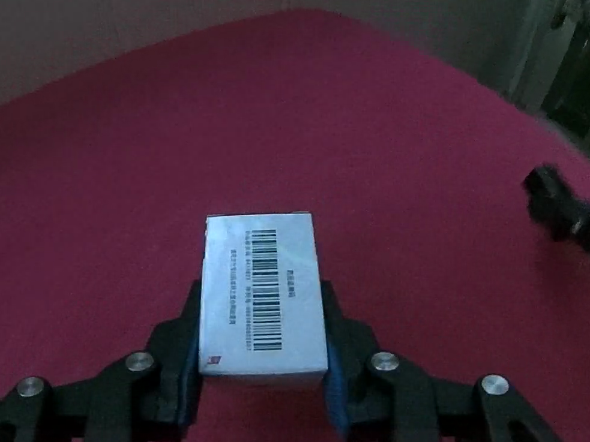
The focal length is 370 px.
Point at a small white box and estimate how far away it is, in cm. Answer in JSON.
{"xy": [260, 322], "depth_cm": 9.0}
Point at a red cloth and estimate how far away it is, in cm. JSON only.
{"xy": [36, 239], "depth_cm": 16.8}
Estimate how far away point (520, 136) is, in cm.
26.4
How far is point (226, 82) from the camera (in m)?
0.278
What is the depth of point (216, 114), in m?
0.248
